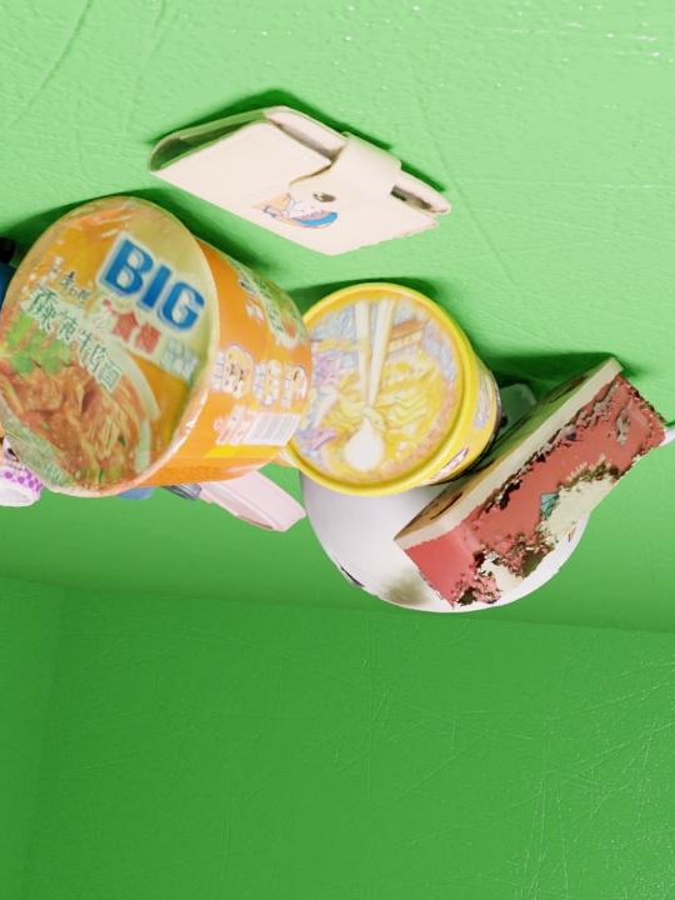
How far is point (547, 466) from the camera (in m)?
0.678
